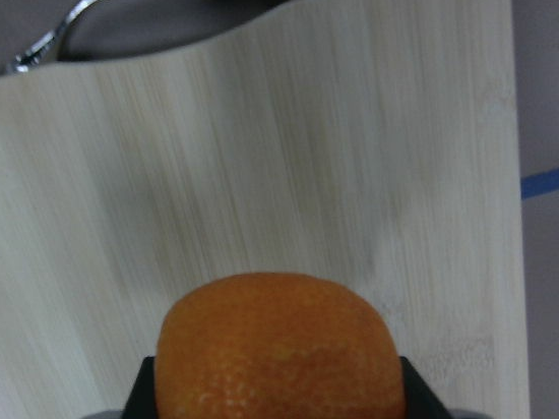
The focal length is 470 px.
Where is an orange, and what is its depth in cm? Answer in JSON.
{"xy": [275, 362], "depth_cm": 11.5}
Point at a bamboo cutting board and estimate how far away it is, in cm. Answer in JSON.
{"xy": [331, 140], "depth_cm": 18.7}
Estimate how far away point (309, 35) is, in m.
0.175
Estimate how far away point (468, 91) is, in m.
0.187
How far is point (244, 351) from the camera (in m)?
0.118
